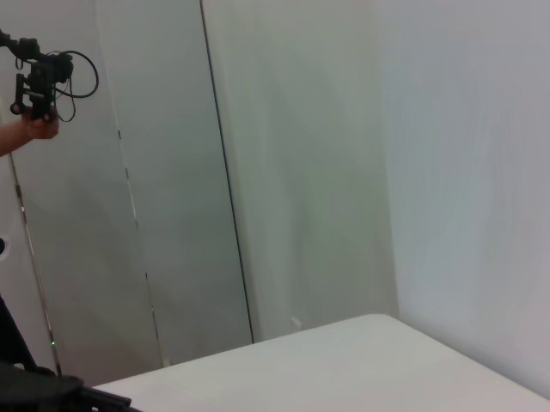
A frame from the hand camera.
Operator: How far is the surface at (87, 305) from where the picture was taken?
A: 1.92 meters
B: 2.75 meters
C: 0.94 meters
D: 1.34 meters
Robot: A
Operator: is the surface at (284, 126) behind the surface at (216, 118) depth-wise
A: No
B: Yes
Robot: A
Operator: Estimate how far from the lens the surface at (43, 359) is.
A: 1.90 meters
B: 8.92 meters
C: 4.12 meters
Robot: A
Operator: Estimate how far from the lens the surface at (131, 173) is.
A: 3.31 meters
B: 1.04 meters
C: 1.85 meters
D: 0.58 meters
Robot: C
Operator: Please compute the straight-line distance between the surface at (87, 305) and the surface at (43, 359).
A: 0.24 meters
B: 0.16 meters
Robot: A
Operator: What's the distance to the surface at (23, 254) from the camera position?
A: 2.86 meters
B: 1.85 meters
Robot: B
